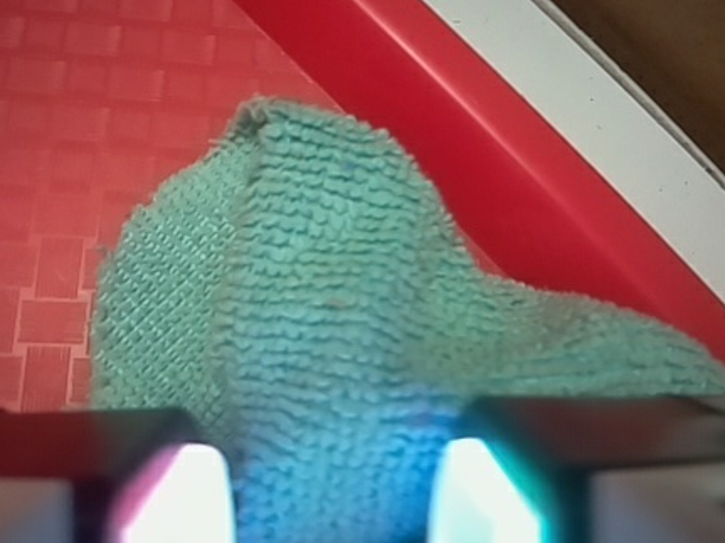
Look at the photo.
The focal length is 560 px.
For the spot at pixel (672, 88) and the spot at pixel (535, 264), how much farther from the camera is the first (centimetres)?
Subtracting the depth of the spot at pixel (535, 264) from that of the spot at pixel (672, 88) gives 2.9cm.
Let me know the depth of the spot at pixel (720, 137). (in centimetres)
The camera is separated from the spot at pixel (720, 137) by 12.8cm.
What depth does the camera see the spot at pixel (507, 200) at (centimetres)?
The spot at pixel (507, 200) sits 9.4cm from the camera.
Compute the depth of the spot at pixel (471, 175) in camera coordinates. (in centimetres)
The spot at pixel (471, 175) is at a depth of 9.5cm.
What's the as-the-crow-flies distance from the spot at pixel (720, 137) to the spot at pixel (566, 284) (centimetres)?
The actual distance between the spot at pixel (720, 137) and the spot at pixel (566, 284) is close to 6.6cm.
